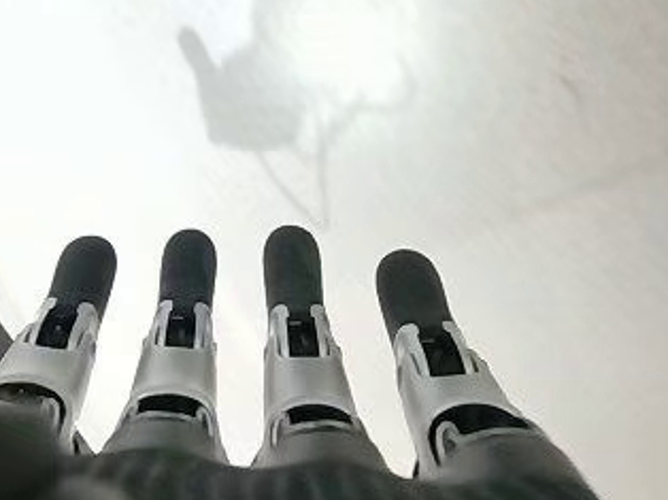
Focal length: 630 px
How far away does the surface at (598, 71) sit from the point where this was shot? Roughly 43.3 cm from the viewpoint.
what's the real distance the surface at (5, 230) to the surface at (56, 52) My estimate is 17.6 cm.
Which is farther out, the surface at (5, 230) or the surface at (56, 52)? The more distant is the surface at (5, 230).
